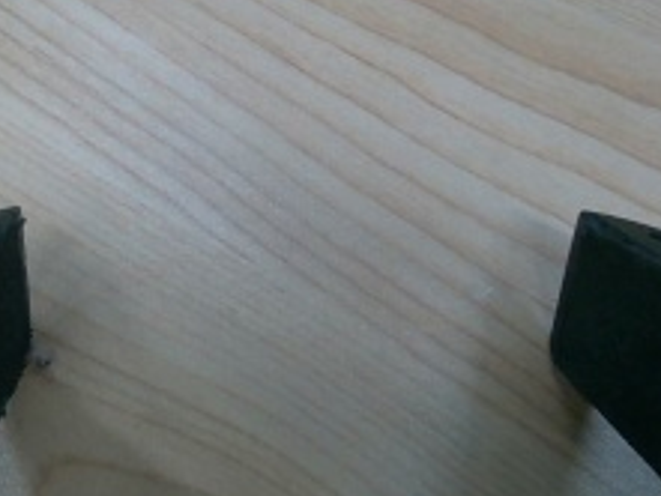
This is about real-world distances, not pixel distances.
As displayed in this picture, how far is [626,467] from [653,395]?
0.101ft

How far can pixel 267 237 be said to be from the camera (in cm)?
11.2

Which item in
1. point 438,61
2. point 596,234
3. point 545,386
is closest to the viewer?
point 596,234

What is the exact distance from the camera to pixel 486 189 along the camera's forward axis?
0.12 meters

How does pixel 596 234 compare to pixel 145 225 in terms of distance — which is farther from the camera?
pixel 145 225

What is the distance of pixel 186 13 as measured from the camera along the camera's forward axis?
0.424 ft

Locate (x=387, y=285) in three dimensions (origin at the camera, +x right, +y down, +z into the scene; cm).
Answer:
(0.9, 0.6, 11.2)

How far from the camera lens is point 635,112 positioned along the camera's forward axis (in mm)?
134

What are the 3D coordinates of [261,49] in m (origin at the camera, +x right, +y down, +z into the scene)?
(-0.014, -0.040, 0.128)

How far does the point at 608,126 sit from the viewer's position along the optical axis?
13.2 cm

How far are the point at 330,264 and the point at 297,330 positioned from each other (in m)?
0.01

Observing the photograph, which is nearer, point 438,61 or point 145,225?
point 145,225

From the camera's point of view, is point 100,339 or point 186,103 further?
point 186,103

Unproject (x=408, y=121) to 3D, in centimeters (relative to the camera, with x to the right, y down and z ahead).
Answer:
(1.4, -2.4, 12.6)

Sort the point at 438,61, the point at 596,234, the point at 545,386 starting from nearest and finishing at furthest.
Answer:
the point at 596,234
the point at 545,386
the point at 438,61

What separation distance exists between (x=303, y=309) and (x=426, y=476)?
3.1 cm

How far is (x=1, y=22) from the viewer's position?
0.12m

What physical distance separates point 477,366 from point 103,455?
0.06 metres

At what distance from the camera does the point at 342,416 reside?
10.2 cm

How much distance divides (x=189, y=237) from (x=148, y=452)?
0.04 m

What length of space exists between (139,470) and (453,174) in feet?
0.24

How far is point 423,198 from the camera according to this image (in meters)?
0.12

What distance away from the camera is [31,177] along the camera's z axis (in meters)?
0.11
